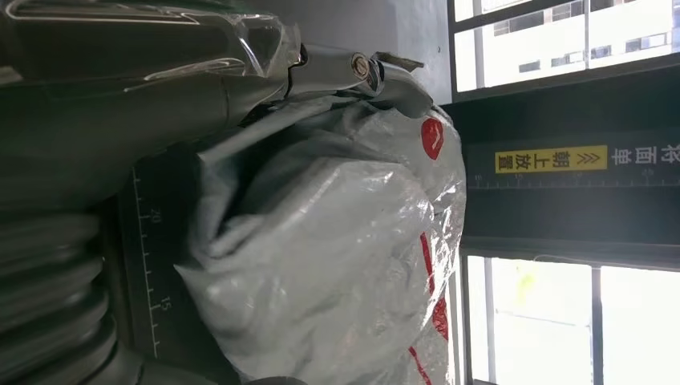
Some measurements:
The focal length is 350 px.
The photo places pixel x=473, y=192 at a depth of 36 cm.
